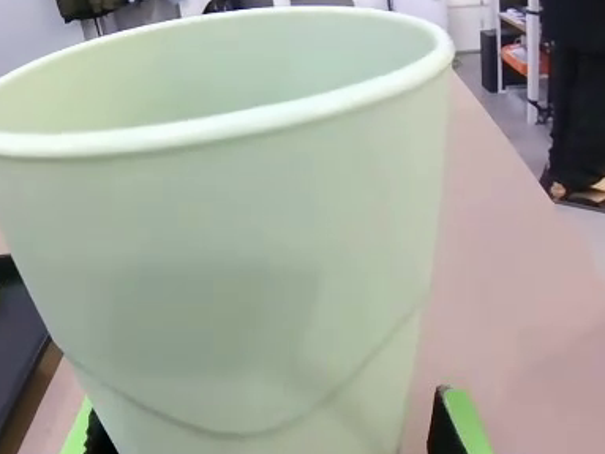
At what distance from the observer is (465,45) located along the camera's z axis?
381.9 cm

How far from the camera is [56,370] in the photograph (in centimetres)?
26.3

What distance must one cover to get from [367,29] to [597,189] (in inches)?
85.32

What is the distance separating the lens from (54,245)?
2.58 inches

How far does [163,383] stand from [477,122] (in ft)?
1.476

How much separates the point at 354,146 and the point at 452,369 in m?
0.196

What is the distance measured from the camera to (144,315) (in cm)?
6.8

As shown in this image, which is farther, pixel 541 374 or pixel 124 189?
pixel 541 374

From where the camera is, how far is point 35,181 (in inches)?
2.42

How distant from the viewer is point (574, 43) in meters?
1.680

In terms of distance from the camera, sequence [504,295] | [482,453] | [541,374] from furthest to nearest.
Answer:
1. [504,295]
2. [541,374]
3. [482,453]

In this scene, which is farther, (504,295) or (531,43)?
(531,43)

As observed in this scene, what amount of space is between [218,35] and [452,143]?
353mm

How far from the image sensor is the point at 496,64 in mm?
3050

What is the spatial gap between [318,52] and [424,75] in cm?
5.0

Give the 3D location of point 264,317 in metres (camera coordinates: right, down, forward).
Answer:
(-0.005, 0.011, 0.070)

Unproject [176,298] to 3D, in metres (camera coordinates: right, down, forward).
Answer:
(-0.015, 0.008, 0.066)

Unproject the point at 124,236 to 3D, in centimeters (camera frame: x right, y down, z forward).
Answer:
(-2.0, 0.1, 6.3)

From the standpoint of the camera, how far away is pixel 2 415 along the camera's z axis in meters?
0.222

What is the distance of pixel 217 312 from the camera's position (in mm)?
68

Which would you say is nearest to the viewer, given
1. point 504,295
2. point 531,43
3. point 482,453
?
point 482,453

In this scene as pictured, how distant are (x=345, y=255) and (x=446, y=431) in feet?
0.242

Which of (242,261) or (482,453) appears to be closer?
(242,261)
